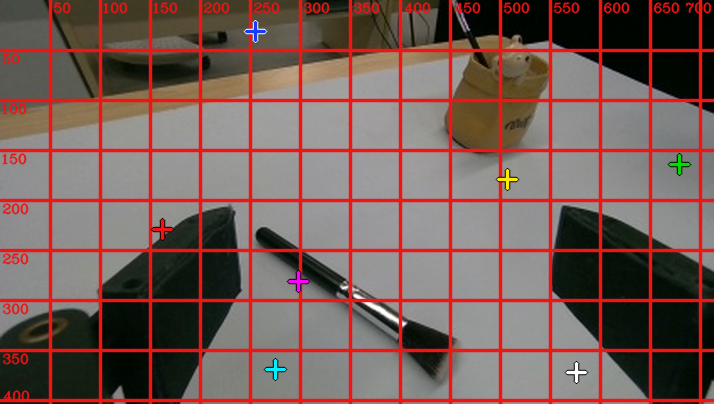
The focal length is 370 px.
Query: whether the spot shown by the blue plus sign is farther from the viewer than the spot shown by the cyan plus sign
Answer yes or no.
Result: yes
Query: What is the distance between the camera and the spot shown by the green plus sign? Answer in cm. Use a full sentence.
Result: The spot shown by the green plus sign has a depth from the camera of 37.1 cm.
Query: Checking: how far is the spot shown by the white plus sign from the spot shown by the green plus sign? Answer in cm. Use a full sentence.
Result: As the crow flies, the spot shown by the white plus sign to the spot shown by the green plus sign is 29.7 cm.
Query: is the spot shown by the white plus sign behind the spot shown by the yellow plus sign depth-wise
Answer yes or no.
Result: no
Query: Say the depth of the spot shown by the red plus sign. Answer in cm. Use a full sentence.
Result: Relative to the camera, the spot shown by the red plus sign sits at a depth of 25.9 cm.
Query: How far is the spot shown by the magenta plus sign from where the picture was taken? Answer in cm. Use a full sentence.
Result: The spot shown by the magenta plus sign lies at roughly 23.6 cm from the camera.
